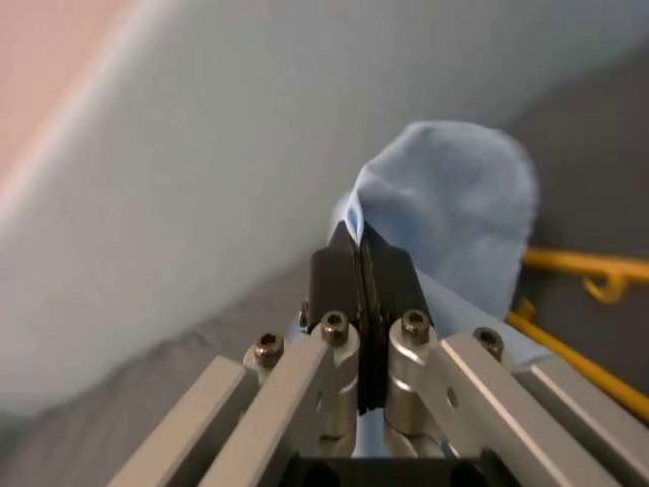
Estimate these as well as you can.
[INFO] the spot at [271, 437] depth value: 6.1 centimetres
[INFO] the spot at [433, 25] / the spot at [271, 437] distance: 41.1 centimetres
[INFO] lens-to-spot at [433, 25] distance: 38.0 centimetres
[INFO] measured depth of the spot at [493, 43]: 38.6 centimetres
